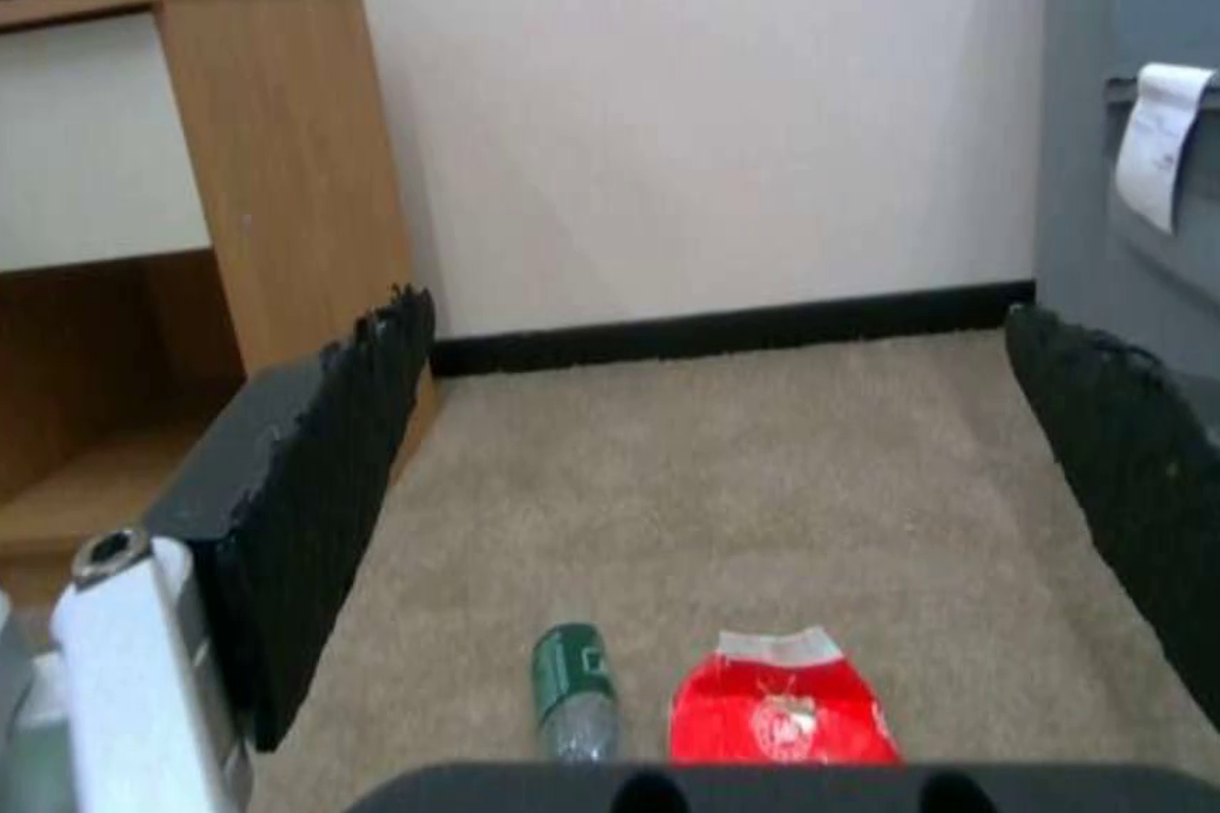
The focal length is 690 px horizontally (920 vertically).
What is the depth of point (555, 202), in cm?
96.3
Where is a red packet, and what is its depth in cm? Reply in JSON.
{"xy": [768, 699], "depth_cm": 47.7}
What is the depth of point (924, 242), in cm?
93.3
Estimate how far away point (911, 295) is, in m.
0.950
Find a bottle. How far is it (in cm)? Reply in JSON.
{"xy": [571, 678], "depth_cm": 47.7}
